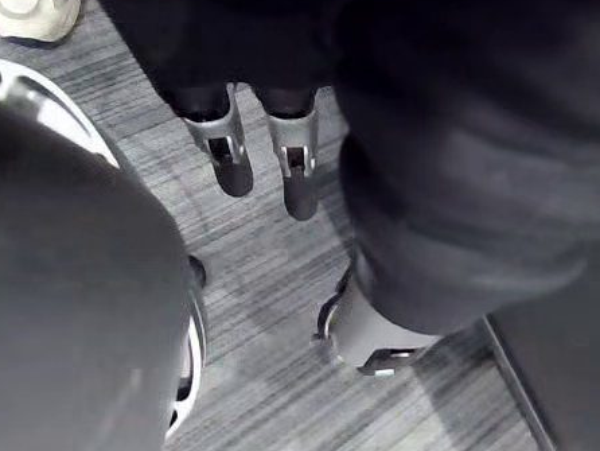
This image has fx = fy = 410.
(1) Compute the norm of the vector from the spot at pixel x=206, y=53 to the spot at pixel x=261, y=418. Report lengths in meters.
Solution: 0.66 meters
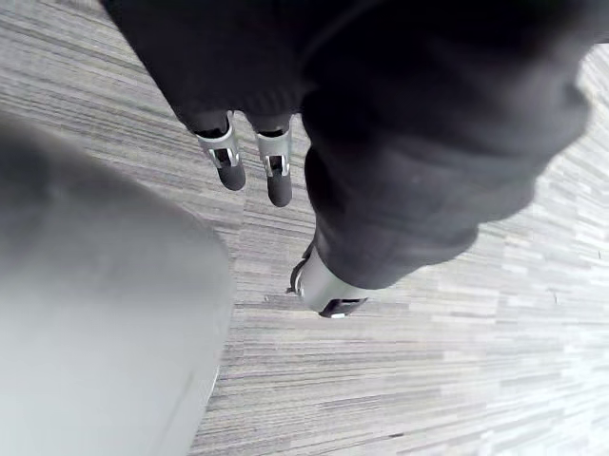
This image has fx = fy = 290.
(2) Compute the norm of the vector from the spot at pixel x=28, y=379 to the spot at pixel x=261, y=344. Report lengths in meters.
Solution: 0.54 meters
